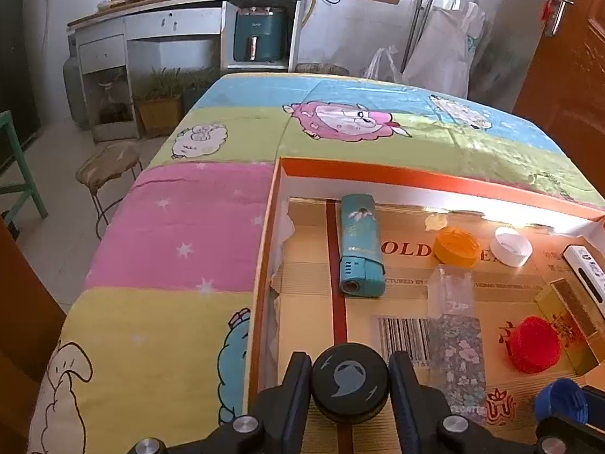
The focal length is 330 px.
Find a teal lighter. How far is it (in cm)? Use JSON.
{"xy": [362, 270], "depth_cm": 16.3}
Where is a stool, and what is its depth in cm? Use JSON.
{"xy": [108, 163], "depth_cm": 81.0}
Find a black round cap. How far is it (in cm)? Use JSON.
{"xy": [350, 384], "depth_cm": 11.2}
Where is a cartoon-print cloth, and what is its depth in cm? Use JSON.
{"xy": [147, 357], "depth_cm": 13.1}
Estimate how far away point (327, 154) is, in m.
0.270
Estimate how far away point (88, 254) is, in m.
0.904
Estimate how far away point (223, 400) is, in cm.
12.9
